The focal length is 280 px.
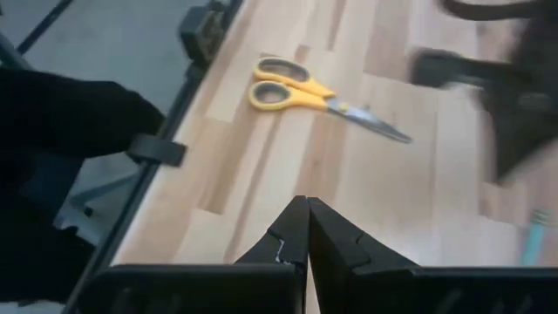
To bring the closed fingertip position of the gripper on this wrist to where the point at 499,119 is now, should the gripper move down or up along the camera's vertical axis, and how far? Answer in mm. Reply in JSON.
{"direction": "up", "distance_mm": 48}

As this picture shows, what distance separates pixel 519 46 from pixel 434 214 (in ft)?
0.500

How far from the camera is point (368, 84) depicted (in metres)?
0.338

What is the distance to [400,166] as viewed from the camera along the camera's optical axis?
0.292 meters

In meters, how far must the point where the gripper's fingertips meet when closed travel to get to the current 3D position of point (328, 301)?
0.039

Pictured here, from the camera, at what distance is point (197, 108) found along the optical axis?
32.5cm

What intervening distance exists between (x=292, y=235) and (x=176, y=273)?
41 millimetres

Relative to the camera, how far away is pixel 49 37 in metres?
1.486

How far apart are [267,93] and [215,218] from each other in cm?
15.4

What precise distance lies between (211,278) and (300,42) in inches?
14.73

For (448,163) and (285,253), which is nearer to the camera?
(285,253)

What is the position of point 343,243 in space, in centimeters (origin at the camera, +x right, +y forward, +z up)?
(1.5, 6.8, -2.1)

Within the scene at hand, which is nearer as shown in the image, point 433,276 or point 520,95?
point 433,276

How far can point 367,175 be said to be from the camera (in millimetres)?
287

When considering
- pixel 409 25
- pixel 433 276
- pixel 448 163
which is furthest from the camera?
pixel 409 25

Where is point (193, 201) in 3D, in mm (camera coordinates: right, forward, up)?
(-86, 279, -42)

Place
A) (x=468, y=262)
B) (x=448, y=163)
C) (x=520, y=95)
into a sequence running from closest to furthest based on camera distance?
(x=520, y=95) → (x=468, y=262) → (x=448, y=163)

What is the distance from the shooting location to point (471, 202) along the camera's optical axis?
27.4 centimetres

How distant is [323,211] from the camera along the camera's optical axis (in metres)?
0.090

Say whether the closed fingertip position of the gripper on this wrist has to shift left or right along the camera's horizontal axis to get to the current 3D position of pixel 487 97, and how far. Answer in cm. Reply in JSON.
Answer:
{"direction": "right", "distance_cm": 14.2}

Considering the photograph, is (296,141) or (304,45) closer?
(296,141)

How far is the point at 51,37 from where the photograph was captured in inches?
58.49

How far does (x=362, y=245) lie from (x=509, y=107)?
20.4 centimetres

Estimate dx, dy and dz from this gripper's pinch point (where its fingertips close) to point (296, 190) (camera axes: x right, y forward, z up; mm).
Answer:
(6, 173, -13)

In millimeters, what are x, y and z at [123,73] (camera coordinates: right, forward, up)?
(-763, 1367, 413)

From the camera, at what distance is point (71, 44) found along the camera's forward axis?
57.67 inches

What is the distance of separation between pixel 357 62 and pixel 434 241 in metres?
0.222
